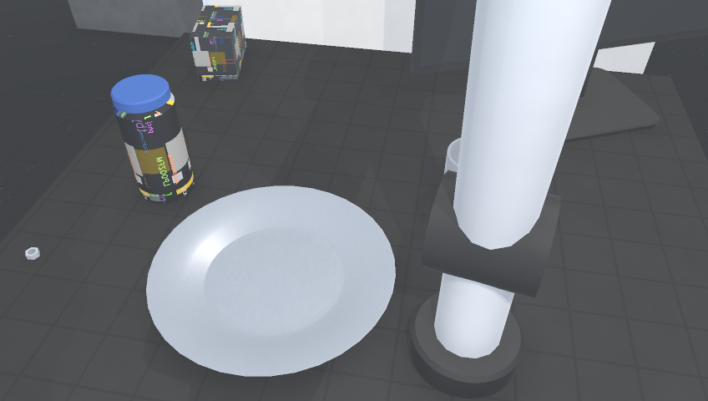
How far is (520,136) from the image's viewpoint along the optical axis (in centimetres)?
31.7

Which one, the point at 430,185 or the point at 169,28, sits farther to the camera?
the point at 169,28

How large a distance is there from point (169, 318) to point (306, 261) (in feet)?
0.517

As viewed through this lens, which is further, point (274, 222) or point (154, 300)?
point (274, 222)

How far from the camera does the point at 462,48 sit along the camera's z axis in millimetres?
760

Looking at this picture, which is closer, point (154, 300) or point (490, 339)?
point (490, 339)

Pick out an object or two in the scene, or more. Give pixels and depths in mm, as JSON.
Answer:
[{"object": "jar", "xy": [153, 137], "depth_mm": 647}]

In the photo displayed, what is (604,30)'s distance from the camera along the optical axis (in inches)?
31.48

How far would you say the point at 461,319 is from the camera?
48.7 centimetres

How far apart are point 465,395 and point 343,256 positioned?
20.5cm

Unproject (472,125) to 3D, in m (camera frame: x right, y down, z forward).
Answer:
(0.069, -0.043, 0.334)

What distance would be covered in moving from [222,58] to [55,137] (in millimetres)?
1186

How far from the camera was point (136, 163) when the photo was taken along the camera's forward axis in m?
0.674

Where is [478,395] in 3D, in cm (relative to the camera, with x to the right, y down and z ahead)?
(11.3, 17.6, 52.0)

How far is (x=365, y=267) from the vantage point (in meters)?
0.627

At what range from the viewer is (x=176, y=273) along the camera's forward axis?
0.618m

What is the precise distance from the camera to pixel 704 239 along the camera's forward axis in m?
0.677

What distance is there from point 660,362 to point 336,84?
60.2 centimetres
